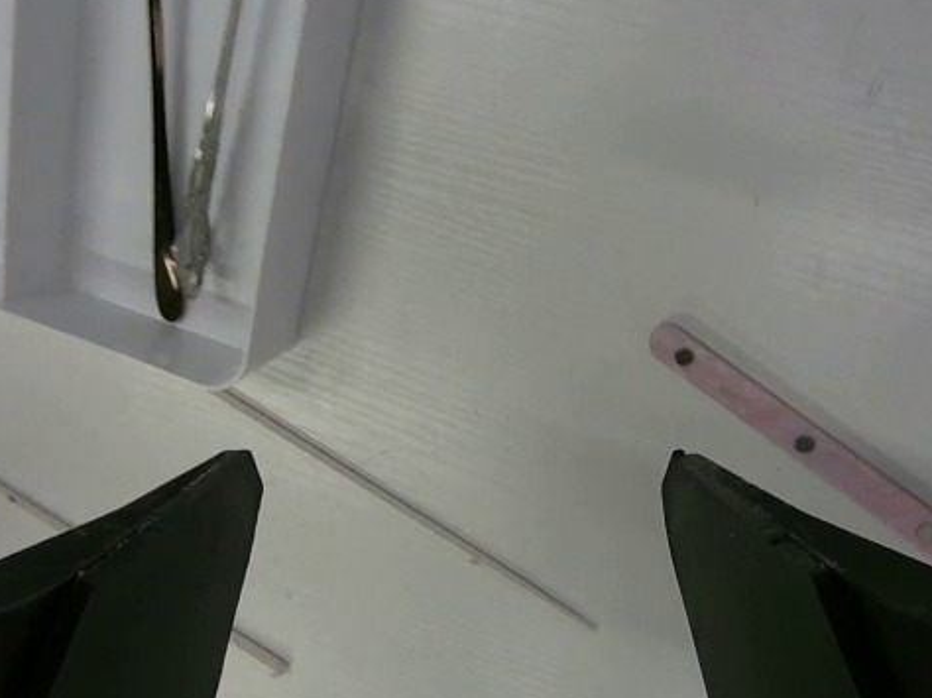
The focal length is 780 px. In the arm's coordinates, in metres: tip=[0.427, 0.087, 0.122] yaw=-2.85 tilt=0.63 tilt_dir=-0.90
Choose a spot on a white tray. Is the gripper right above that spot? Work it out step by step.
White tray: at (44, 146)
Where the gripper would land: (553, 329)
Error right in the picture ≈ -0.181 m
Error up in the picture ≈ 0.061 m
Picture right, in the arm's axes = (cos(yaw), sin(yaw)) = (cos(-2.85), sin(-2.85)) = (-0.958, -0.287)
Picture up, in the arm's axes = (-sin(yaw), cos(yaw)) = (0.287, -0.958)
Move = error right × picture right + error up × picture up = -0.181 × (-0.958, -0.287) + 0.061 × (0.287, -0.958) = (0.191, -0.006) m
Target = tip + move = (0.427, 0.087) + (0.191, -0.006) = (0.618, 0.081) m
Distance to move = √(0.191² + (-0.006)²) = 0.191 m
Lined up (within 0.02 m)? 0.191 ≥ 0.02, so no
